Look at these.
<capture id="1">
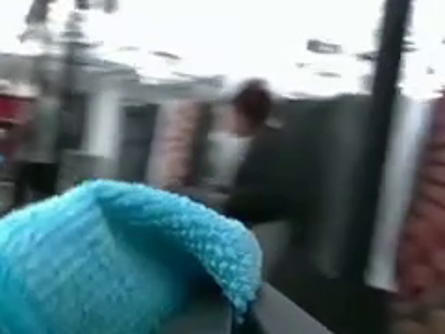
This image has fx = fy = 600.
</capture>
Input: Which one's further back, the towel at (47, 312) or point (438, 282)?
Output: Point (438, 282).
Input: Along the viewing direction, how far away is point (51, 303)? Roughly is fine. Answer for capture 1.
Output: 9 cm.
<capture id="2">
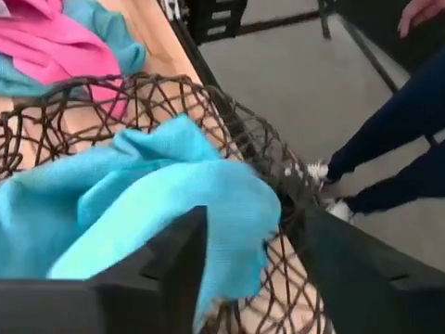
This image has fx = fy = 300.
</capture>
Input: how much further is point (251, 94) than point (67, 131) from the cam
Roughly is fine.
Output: 113 cm.
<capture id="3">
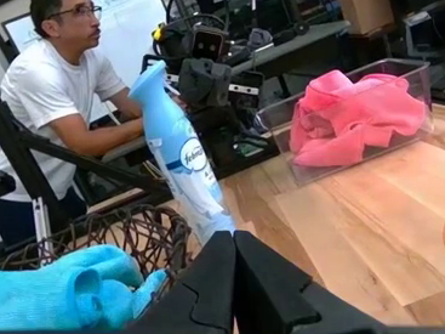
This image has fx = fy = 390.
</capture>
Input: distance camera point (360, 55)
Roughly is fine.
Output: 263 cm.
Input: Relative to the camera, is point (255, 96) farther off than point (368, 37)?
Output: No.
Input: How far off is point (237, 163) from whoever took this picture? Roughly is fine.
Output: 77 cm.
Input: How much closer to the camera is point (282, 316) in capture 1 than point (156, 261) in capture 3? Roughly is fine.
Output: 36 cm.
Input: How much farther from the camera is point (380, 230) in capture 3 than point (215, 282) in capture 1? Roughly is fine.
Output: 33 cm.
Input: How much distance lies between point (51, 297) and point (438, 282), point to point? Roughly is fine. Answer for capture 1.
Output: 281 cm.
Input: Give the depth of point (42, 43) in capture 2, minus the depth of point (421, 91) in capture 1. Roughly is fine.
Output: -273 cm.
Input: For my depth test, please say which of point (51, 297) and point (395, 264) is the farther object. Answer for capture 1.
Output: Point (395, 264).
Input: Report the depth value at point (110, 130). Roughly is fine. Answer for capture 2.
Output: 36 cm.
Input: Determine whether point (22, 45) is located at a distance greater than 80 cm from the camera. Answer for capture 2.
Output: No.
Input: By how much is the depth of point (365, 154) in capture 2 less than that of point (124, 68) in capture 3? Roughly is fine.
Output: 199 cm.
